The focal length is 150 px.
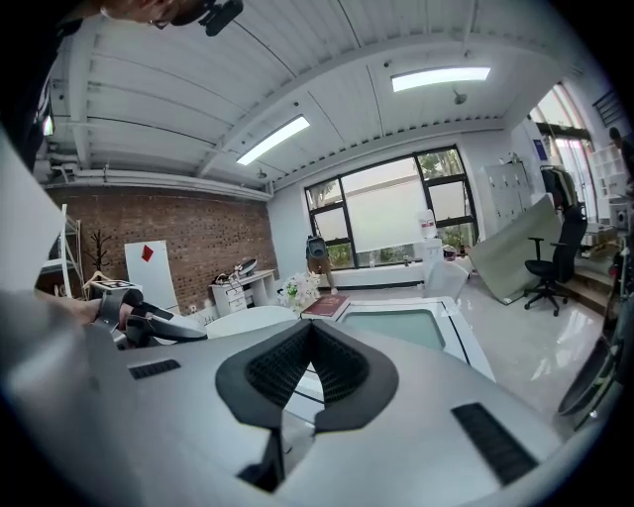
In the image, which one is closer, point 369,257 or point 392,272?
point 392,272

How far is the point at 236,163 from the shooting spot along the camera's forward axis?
2.54 meters

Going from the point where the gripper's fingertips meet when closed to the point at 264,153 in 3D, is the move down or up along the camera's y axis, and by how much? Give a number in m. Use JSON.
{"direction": "up", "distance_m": 1.870}

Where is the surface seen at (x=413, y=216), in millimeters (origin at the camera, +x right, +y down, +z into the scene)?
(2020, -673, 2680)

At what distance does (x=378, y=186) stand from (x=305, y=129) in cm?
188.5

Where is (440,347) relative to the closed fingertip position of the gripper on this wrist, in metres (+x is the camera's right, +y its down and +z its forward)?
(0.351, 0.215, 0.185)

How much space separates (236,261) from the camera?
3.07 meters

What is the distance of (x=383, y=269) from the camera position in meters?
2.76

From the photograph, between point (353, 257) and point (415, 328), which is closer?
point (415, 328)

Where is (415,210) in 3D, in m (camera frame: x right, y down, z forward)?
(2.056, -0.793, 2.647)

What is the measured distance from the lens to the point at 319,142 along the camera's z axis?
2427 mm

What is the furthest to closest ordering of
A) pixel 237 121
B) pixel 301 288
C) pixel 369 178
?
1. pixel 369 178
2. pixel 237 121
3. pixel 301 288

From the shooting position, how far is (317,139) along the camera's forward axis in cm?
232.8

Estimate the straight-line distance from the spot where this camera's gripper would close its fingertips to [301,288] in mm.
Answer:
634

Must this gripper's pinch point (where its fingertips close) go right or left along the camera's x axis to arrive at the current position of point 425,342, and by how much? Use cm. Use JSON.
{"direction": "right", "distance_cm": 33.0}

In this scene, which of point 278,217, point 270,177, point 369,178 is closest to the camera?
point 369,178

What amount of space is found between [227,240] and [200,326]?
328.4cm

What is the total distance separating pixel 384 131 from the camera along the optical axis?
2.21m

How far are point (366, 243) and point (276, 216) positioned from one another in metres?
2.43

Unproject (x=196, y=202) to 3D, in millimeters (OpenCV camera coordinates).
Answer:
(-2327, -928, 2433)

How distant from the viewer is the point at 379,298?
2443mm

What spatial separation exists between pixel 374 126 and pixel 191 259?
4.04 m

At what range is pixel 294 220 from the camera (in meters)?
3.73

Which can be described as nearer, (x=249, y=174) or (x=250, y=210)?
(x=249, y=174)

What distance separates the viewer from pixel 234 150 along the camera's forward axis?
83.41 inches

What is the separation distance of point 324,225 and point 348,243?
2.486 feet

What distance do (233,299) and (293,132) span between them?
263.7 cm
